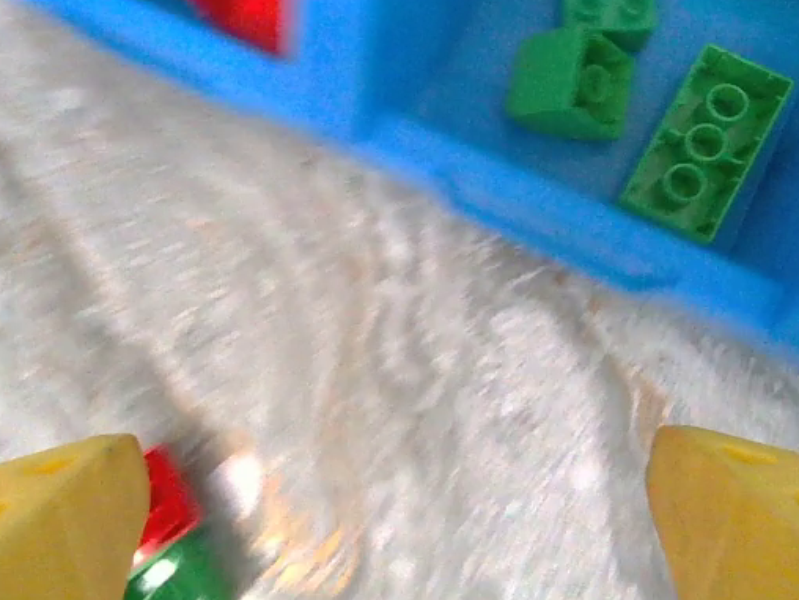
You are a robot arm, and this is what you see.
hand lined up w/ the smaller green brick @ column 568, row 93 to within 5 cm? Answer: no
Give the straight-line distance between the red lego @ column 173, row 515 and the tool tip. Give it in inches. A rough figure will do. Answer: 6 in
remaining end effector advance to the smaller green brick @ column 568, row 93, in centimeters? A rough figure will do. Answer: 14 cm
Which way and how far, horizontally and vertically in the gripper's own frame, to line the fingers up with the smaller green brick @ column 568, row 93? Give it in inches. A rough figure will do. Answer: right: 2 in, up: 1 in
